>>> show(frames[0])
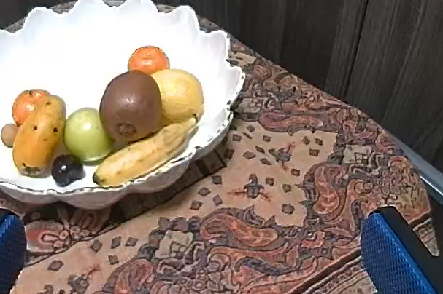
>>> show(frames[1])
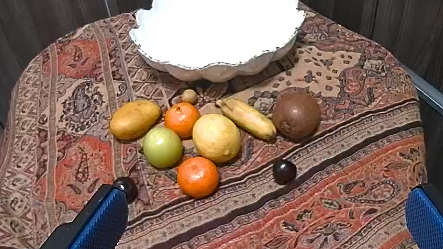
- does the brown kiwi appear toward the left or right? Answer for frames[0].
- Left
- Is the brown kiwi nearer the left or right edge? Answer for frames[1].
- Right
